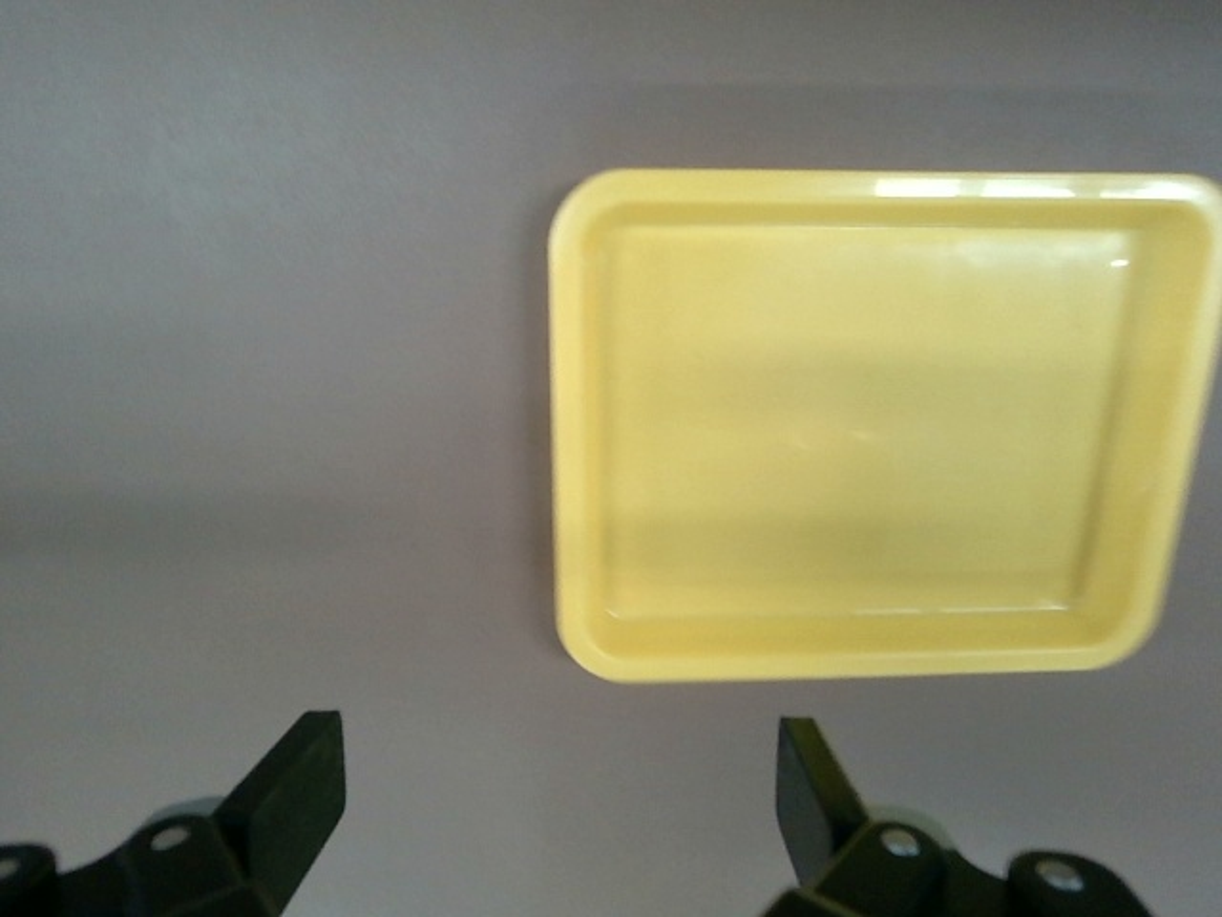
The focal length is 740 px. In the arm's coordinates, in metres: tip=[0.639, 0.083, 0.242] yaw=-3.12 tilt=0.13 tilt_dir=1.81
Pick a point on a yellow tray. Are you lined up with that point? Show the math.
Yellow tray: at (875, 419)
Going straight down, the gripper lands at: (577, 473)
Offset right in the picture ≈ 0.161 m
Offset up in the picture ≈ 0.020 m
Picture right, in the arm's axes = (cos(yaw), sin(yaw)) = (cos(-3.12), sin(-3.12)) = (-1.000, -0.022)
Picture up, in the arm's axes = (-sin(yaw), cos(yaw)) = (0.022, -1.000)
Move = offset right × picture right + offset up × picture up = 0.161 × (-1.000, -0.022) + 0.020 × (0.022, -1.000) = (-0.161, -0.024) m
Target = tip + move = (0.639, 0.083) + (-0.161, -0.024) = (0.478, 0.059) m
Distance to move = √((-0.161)² + (-0.024)²) = 0.163 m
Lined up (within 0.02 m)? 0.163 ≥ 0.02, so no
